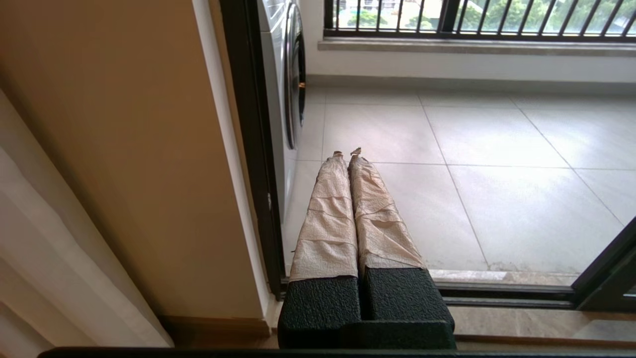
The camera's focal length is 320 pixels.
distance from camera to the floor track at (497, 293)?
105.8 cm.
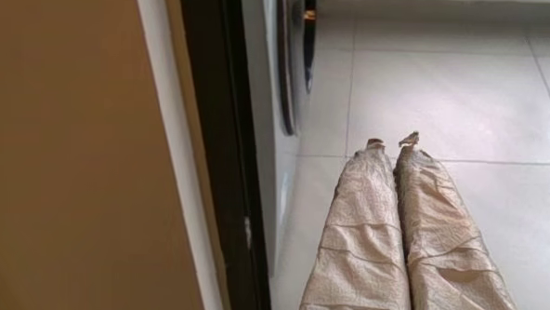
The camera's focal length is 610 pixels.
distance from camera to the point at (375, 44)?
205.2 cm.
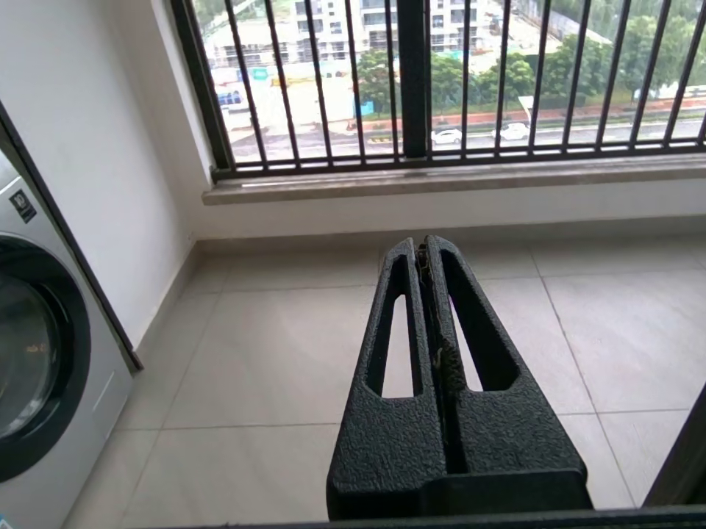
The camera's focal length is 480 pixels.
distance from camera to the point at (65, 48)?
127.5 cm.
